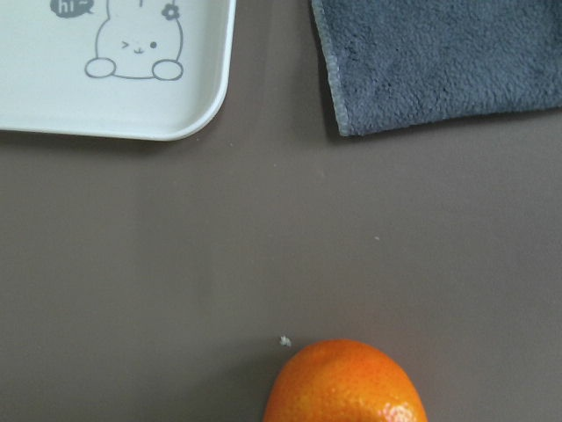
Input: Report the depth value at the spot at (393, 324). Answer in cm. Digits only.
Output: 20.5
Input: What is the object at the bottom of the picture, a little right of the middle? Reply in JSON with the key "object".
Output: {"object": "orange citrus fruit"}
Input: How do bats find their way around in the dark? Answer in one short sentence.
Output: Many bats make high-pitched sounds and listen for the echoes.
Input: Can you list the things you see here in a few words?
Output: White tray, grey cloth, orange fruit
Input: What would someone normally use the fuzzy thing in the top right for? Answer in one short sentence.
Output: It is normally used for wiping or drying things.
